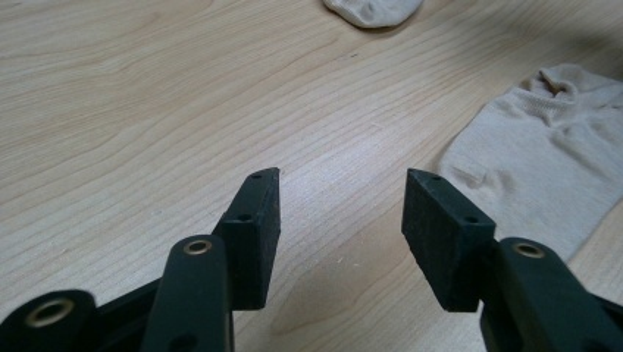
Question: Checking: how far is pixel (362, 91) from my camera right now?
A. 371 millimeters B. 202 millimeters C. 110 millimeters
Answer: B. 202 millimeters

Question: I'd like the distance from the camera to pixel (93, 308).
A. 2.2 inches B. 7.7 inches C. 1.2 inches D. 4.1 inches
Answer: A. 2.2 inches

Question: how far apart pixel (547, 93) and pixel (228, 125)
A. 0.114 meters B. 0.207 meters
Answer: B. 0.207 meters

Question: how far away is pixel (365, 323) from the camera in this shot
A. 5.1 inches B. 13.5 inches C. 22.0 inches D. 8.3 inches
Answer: A. 5.1 inches

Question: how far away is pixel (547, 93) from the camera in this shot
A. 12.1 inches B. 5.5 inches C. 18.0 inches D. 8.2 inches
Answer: D. 8.2 inches

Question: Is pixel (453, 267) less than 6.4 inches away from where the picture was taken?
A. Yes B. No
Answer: A. Yes

